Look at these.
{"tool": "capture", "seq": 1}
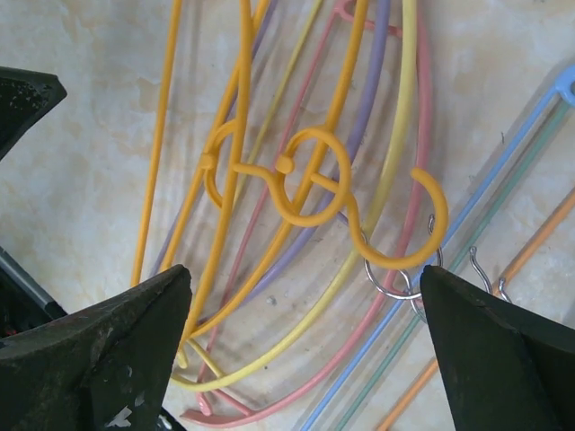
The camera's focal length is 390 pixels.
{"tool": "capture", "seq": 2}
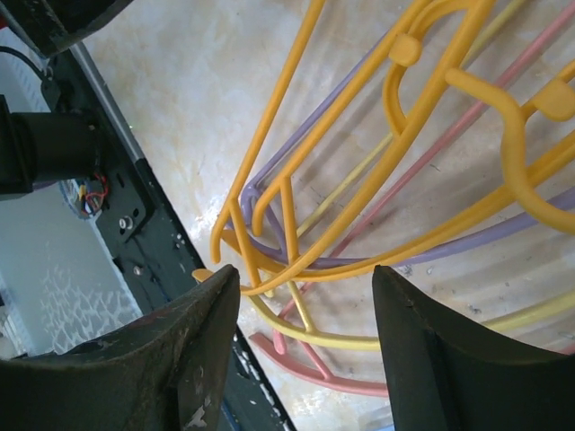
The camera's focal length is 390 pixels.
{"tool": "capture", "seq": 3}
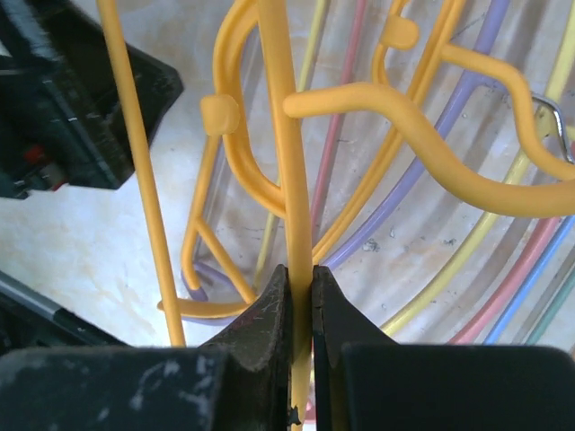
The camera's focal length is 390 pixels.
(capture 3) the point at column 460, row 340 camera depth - 216 mm
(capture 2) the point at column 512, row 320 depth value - 179 mm
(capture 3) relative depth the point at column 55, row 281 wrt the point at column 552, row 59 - 152 mm
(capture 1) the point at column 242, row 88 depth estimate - 266 mm
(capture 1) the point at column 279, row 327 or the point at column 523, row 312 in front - the point at column 523, row 312
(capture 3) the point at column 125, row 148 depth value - 169 mm
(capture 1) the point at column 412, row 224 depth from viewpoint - 263 mm
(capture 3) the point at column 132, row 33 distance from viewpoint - 233 mm
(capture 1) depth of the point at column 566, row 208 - 224 mm
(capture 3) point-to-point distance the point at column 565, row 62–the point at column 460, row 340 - 152 mm
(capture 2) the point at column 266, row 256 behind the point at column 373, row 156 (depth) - 44 mm
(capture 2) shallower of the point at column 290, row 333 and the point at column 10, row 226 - the point at column 290, row 333
